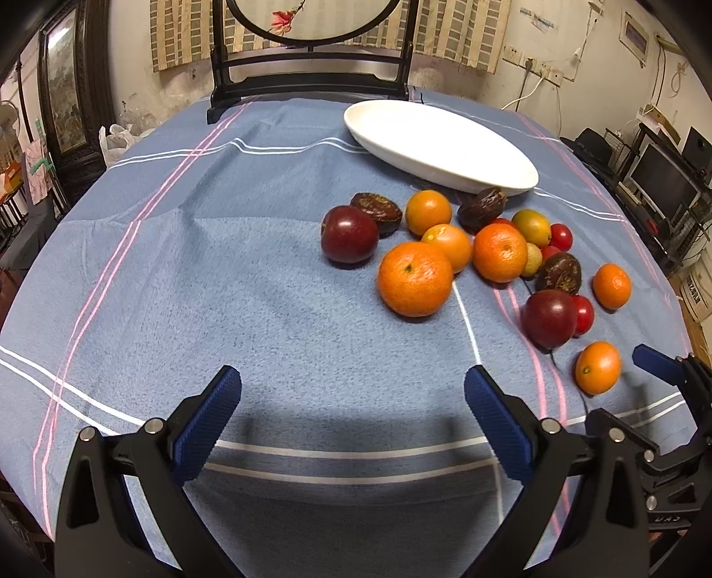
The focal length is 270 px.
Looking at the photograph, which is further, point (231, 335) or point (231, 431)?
point (231, 335)

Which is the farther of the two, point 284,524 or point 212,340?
point 212,340

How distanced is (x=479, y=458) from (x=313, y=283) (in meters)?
0.14

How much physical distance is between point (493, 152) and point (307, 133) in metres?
0.27

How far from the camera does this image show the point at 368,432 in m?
0.12

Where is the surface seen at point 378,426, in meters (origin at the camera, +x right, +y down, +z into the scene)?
(0.013, 0.066, 0.125)

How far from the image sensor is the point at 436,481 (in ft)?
0.35

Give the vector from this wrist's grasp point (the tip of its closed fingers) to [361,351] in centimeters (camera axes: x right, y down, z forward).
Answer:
(0.5, -0.3, 1.8)

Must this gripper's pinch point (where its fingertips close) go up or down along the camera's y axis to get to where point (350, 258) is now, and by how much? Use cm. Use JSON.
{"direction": "up", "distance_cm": 5.6}

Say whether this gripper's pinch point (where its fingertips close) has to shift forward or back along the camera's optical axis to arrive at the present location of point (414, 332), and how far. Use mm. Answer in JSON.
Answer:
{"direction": "forward", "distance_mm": 26}

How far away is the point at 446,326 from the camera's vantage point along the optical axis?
0.528 ft

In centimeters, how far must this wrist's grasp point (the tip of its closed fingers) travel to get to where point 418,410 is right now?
4.3

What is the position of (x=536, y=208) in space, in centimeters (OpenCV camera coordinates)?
(21.9, -10.1, 26.2)

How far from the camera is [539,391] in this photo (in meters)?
0.13

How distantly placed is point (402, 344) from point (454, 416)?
0.05 m

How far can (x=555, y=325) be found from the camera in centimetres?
13.6

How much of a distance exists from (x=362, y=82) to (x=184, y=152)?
0.33m

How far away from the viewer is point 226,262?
17.6 centimetres

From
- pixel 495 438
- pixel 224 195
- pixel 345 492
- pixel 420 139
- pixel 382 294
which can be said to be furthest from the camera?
pixel 420 139

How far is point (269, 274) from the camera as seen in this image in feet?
0.57

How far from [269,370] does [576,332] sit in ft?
0.70

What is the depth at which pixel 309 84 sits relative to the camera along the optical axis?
15.28 inches

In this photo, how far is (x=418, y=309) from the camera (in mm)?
147

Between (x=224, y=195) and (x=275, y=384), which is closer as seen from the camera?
(x=275, y=384)

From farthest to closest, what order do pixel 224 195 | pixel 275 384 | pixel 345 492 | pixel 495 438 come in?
pixel 224 195
pixel 275 384
pixel 345 492
pixel 495 438

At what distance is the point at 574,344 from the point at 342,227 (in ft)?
0.64

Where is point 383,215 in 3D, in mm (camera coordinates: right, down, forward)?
(23, -56, 191)
